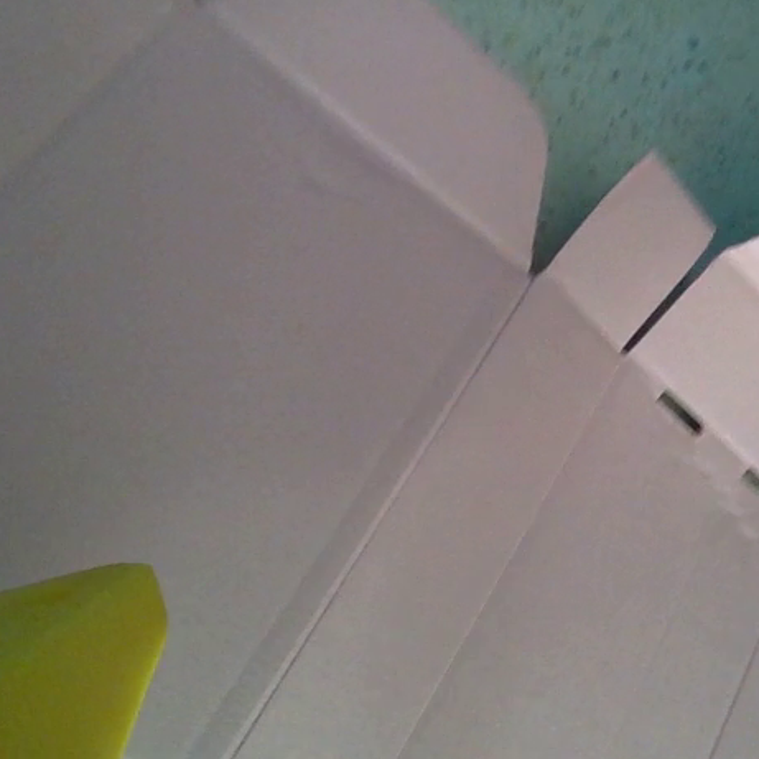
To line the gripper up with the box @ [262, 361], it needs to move 55mm to the left.
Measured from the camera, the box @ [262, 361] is 163mm away.
